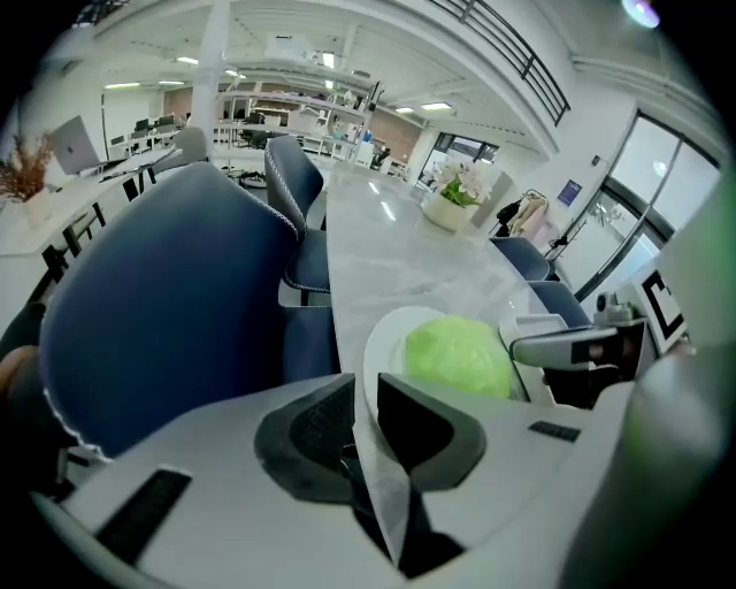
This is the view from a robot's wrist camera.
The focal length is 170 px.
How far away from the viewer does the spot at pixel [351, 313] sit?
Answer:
0.181 metres
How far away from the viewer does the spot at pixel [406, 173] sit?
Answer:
6.080 metres
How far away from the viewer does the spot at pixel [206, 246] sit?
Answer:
0.139 metres
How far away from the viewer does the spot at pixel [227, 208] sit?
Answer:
0.177 metres
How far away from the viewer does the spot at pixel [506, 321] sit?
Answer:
0.232 metres
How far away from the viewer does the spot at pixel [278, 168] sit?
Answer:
0.327 metres
